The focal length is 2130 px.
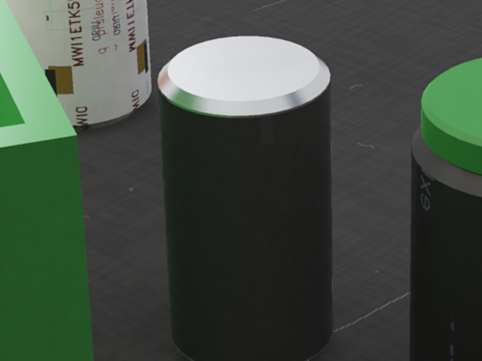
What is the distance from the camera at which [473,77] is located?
786 mm

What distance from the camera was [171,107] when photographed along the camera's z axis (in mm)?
799

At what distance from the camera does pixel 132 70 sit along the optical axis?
40.76 inches

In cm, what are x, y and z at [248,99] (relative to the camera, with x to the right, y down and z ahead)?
(0.3, -3.0, 78.7)

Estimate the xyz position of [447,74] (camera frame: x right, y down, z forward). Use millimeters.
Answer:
(77, -39, 789)

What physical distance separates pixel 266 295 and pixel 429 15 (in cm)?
36.6

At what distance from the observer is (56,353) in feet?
1.893

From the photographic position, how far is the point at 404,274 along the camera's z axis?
2.985 feet

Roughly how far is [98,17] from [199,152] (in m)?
0.228

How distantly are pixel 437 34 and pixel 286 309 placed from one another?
0.337 meters

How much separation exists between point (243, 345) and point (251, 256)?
0.041 metres

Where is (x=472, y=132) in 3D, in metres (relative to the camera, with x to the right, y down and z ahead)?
(0.081, -0.017, 0.747)

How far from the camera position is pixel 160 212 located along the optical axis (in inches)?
37.99

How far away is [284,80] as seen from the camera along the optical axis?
800 mm

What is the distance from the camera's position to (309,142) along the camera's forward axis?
2.630ft

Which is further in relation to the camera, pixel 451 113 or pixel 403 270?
pixel 403 270

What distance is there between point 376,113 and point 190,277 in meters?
0.245

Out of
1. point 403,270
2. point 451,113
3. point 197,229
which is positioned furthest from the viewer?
point 403,270

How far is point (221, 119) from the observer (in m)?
0.787

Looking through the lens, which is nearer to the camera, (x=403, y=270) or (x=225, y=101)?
(x=225, y=101)

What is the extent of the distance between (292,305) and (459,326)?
0.079 m

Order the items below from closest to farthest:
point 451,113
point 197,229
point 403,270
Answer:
point 451,113 < point 197,229 < point 403,270
